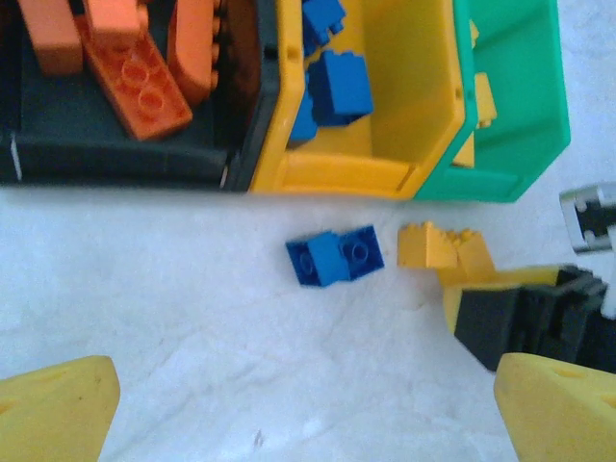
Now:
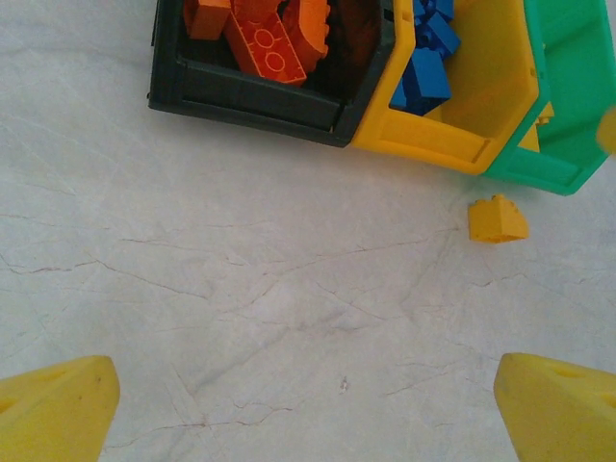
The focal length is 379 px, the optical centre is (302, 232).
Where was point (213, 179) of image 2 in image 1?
[91, 245]
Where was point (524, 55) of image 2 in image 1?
[449, 72]
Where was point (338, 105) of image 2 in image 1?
[225, 157]
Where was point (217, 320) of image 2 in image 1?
hidden
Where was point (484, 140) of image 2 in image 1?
[408, 167]
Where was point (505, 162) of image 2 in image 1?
[434, 186]
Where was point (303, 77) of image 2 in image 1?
[189, 116]
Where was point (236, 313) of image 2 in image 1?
[129, 389]
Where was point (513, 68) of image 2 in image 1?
[439, 86]
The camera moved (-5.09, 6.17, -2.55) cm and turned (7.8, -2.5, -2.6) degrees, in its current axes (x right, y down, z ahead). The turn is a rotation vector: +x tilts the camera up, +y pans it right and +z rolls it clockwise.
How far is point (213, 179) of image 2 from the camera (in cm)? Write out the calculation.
In image 1: (91, 245)
Lens distortion: small
Corrected for the turn = (91, 245) rotated by (-7.8, 2.5, 2.6) degrees = (108, 287)
Shift in y = 287 - 179 = 108 px
Pixels from centre = 287 - 232 = 55 px
Depth = (focal length * move down - pixels from centre * move ahead) / shift = (379 * 6.17 - 55 * (-2.55)) / 108 = (2338.43 - (-140.25)) / 108 = 2478.68 / 108 = 23.0 cm
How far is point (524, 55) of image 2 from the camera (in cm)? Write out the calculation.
In image 1: (449, 72)
Lens distortion: small
Corrected for the turn = (449, 72) rotated by (-7.8, 2.5, 2.6) degrees = (467, 134)
Shift in y = 134 - 55 = 79 px
Pixels from centre = 134 - 232 = -98 px
Depth = (focal length * move down - pixels from centre * move ahead) / shift = (379 * 6.17 - (-98) * (-2.55)) / 79 = (2338.43 - 249.9) / 79 = 2088.53 / 79 = 26.4 cm
